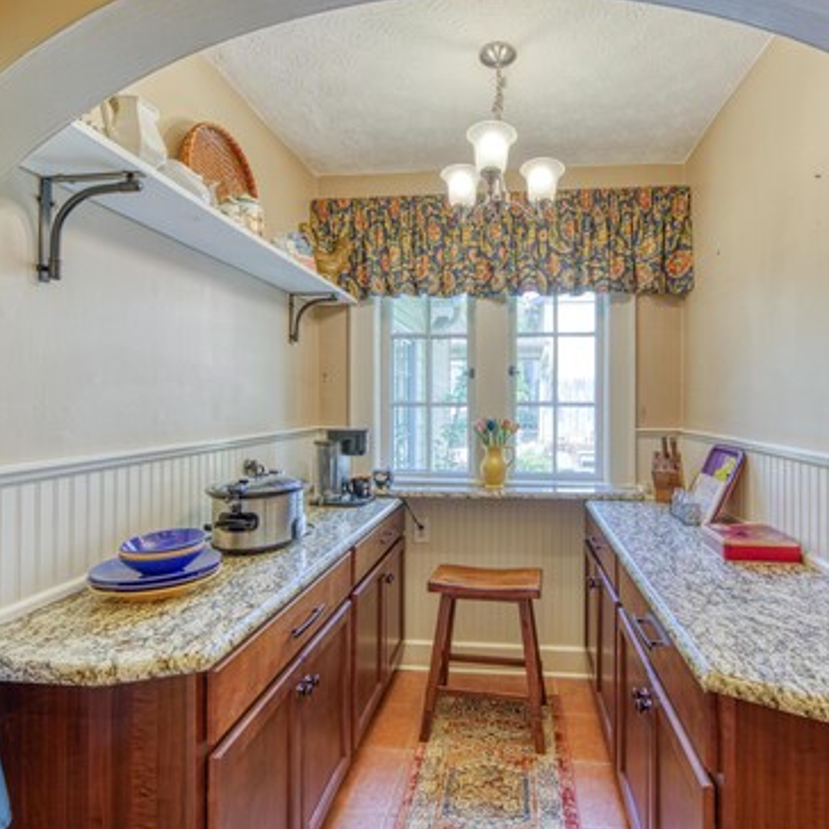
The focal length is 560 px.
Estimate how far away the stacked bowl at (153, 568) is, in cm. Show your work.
Edge pixels: (87, 584), (219, 551)
Actual size ≈ 31.8 cm
Apparent size = √((219 − 87)² + (584 − 551)²) = 136 px
Distance from the camera = focal length × actual size / apparent size = 560 × 31.8 / 136 = 130.9 cm
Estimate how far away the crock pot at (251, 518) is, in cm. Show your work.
Edge pixels: (207, 526), (307, 526)
Actual size ≈ 30.5 cm
Apparent size = 307 − 207 = 100 px
Distance from the camera = focal length × actual size / apparent size = 560 × 30.5 / 100 = 170.8 cm
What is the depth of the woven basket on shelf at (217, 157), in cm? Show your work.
Edge pixels: (187, 129), (256, 198)
Actual size ≈ 33.7 cm
Apparent size = √((256 − 187)² + (198 − 129)²) = 98 px
Distance from the camera = focal length × actual size / apparent size = 560 × 33.7 / 98 = 192.6 cm
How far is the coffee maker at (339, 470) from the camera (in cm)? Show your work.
Edge pixels: (341, 427), (341, 504)
Actual size ≈ 35.0 cm
Apparent size = 504 − 427 = 77 px
Distance from the camera = focal length × actual size / apparent size = 560 × 35.0 / 77 = 254.5 cm
